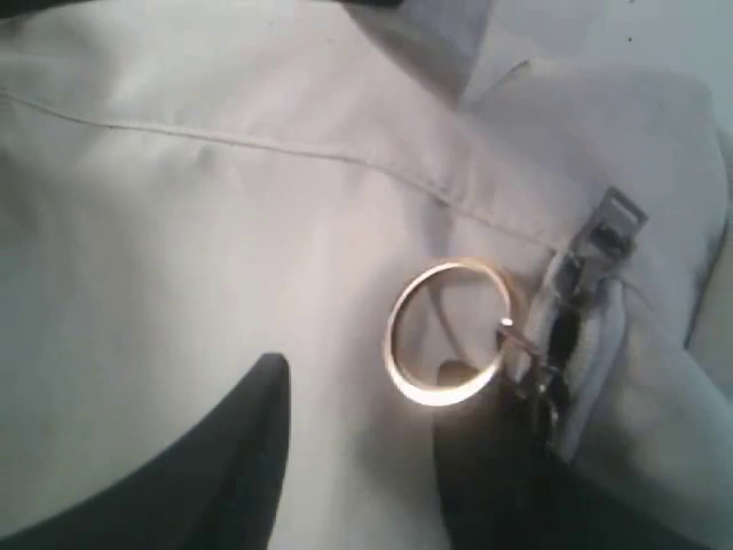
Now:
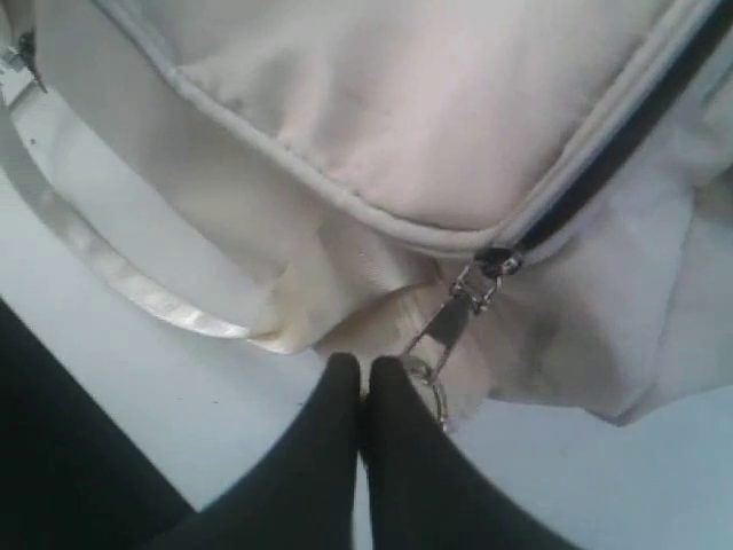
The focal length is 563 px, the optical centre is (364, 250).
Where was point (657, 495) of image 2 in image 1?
out of view
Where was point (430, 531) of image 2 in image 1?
on the gripper
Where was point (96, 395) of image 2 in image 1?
out of view
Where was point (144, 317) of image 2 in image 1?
out of view
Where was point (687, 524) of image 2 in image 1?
out of view
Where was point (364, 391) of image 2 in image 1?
on the gripper
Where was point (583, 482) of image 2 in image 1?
out of view
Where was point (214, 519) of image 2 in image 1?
on the gripper
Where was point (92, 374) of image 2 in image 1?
out of view
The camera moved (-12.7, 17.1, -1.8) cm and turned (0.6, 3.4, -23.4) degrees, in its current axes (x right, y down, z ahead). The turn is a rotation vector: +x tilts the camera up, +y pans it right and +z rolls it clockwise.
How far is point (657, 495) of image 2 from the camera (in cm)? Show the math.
In image 1: out of view, so can't triangulate
Depth ~ 30.8 cm
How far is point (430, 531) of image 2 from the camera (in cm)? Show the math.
In image 1: it moves with the camera, so can't triangulate
Depth ~ 6.2 cm
